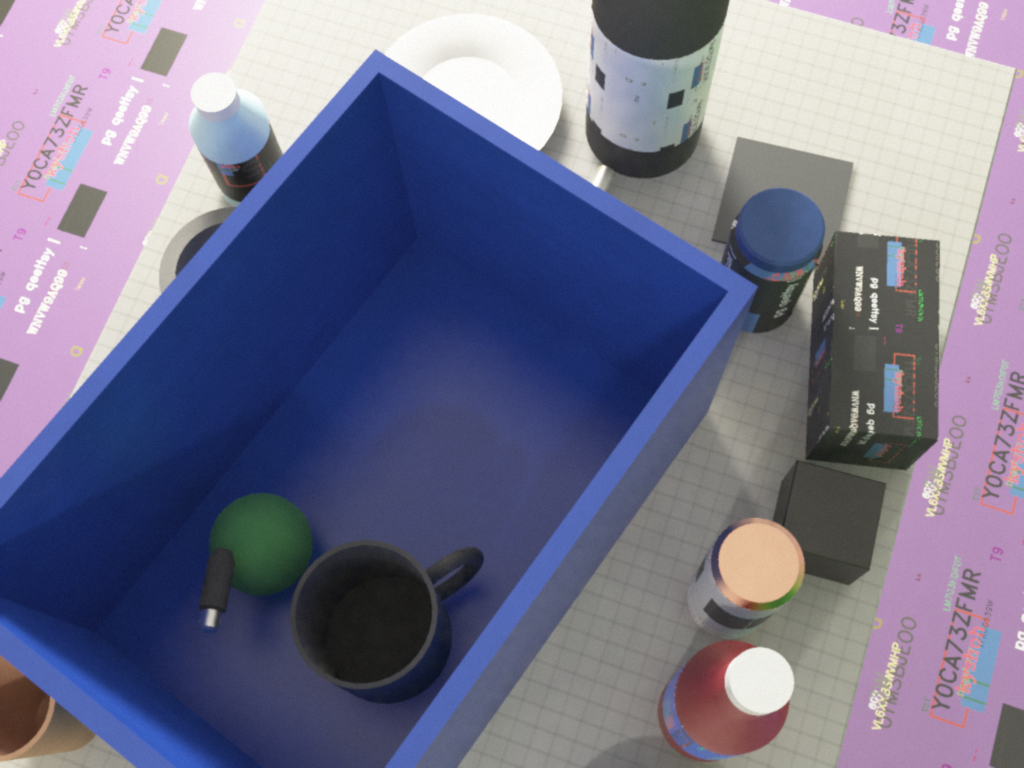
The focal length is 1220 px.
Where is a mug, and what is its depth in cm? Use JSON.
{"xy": [378, 618], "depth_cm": 81.1}
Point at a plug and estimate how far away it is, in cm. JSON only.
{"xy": [216, 589], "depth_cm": 74.5}
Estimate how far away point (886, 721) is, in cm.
139.0
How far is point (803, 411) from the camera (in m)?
0.85
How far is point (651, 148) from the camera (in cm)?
87.6
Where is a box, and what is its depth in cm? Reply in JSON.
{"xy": [874, 351], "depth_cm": 78.9}
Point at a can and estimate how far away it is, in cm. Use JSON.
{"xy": [745, 578], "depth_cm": 68.5}
